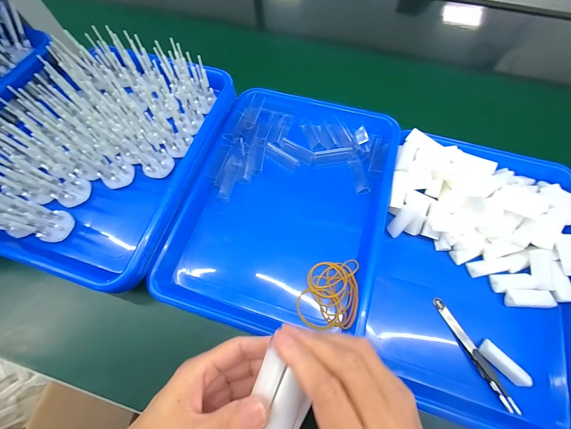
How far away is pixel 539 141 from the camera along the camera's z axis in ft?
2.942

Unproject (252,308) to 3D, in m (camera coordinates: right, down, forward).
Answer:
(-0.039, 0.112, 0.301)

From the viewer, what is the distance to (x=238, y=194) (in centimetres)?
35.3

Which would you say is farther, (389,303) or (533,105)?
(533,105)

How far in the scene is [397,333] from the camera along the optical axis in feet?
0.940

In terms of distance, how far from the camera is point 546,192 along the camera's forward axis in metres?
0.323

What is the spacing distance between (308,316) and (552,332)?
277 millimetres

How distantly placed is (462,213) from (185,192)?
1.108ft

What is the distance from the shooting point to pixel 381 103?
1.231 meters

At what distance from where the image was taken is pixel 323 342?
176 millimetres

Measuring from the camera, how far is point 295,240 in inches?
13.71

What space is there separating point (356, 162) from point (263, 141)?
13.9 cm

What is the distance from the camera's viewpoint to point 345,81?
49.72 inches

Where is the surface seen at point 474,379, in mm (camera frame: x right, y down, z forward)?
(201, 175, 271)

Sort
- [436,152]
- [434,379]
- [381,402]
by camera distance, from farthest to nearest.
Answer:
[436,152] > [434,379] > [381,402]

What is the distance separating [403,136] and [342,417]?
1.114 feet

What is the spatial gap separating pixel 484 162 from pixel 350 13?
4.346ft

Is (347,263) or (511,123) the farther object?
(511,123)

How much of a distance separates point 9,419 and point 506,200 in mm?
1099

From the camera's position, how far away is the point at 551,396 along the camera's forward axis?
0.270m

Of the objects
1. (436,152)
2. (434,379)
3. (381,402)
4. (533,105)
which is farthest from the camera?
(533,105)

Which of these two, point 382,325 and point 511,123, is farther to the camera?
point 511,123

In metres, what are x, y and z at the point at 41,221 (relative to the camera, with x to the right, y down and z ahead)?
(-0.269, 0.008, 0.281)
